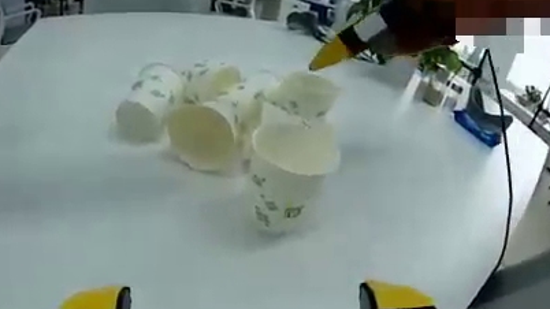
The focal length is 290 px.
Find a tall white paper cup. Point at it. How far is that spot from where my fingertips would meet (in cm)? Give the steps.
Where the fingertips would meet: at (238, 264), depth: about 12.4 cm
Tall white paper cup: at (204, 130), depth: about 28.8 cm
Forward = object depth - fingertip depth = 28.8 - 12.4 = 16.4 cm
Right of the fingertips: about -3.7 cm
Down from the fingertips: about -7.3 cm
Distance = sqrt(forward^2 + right^2 + down^2) = sqrt(16.4^2 + (-3.7)^2 + (-7.3)^2) = 18.3 cm
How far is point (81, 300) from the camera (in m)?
0.085
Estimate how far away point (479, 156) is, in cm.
51.6
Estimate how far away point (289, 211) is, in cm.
23.3
